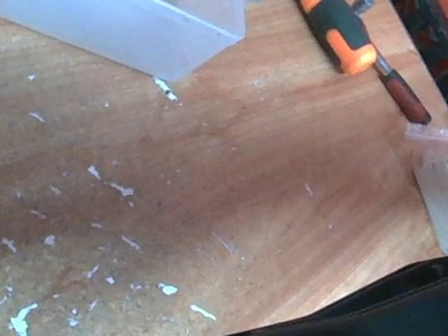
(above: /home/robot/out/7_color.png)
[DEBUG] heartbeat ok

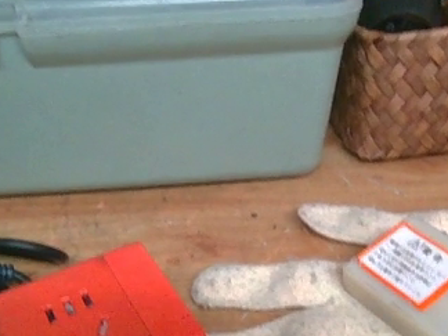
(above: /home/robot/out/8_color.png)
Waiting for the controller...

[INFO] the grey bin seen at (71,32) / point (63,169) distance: 9.0 cm
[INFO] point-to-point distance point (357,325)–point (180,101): 14.7 cm
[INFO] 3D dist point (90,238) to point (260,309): 11.1 cm
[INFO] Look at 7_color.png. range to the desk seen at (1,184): 28.9 cm
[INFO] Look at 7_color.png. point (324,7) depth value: 50.2 cm
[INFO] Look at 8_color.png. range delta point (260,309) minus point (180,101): -4.8 cm
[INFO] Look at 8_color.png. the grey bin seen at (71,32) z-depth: 26.3 cm
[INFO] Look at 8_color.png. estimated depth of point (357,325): 23.1 cm
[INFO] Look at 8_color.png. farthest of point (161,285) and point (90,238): point (90,238)
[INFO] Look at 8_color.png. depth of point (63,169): 32.2 cm
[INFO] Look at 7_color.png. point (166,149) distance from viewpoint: 36.2 cm
